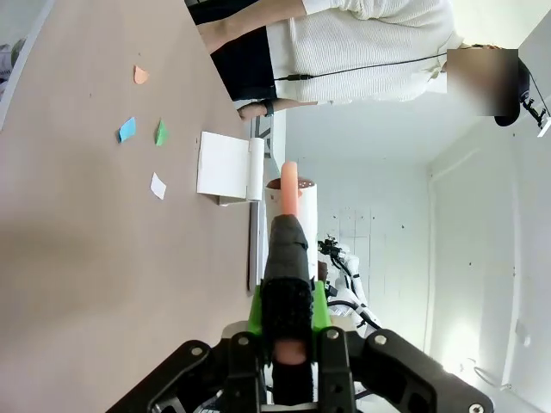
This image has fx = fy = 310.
- ok so the point at (447, 127) and the lint roller near (290, 226), which one is further away from the camera in this shot
= point at (447, 127)
- How far is the point at (187, 214) from me, looking through this camera (mm)? Digits only.
= 445
- Depth check: which is nearer the camera, the point at (84, 42) or the point at (31, 328)?
= point at (31, 328)
